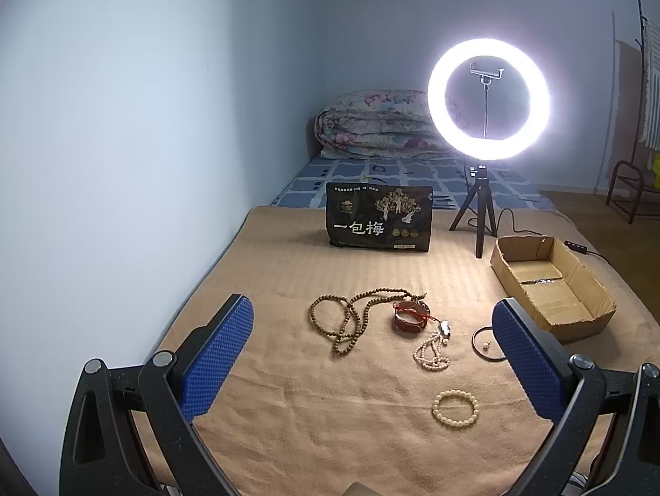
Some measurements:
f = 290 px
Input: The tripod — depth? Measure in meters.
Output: 0.539
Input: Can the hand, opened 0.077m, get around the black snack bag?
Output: no
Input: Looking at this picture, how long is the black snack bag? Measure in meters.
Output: 0.234
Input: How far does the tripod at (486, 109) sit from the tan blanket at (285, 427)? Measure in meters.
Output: 0.653
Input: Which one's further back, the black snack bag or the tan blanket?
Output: black snack bag
